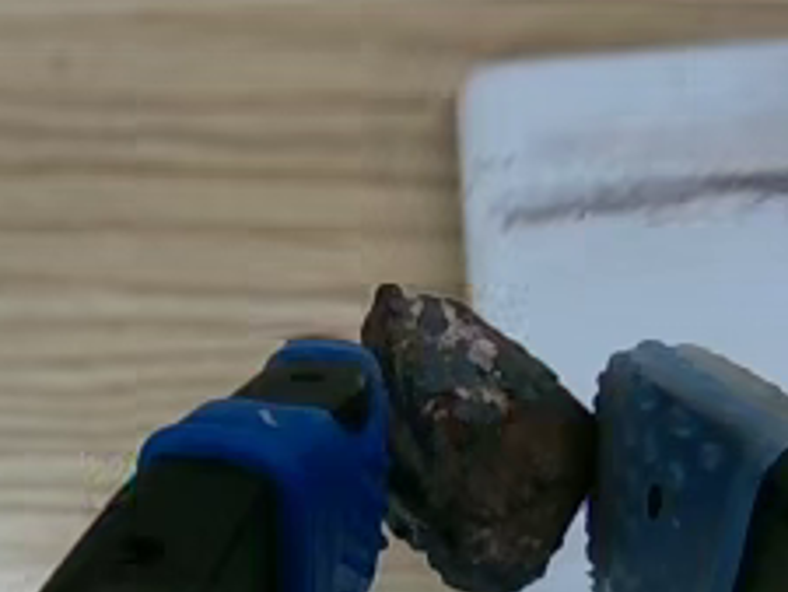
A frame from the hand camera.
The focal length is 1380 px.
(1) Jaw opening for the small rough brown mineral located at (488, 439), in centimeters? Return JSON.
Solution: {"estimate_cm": 2.4}
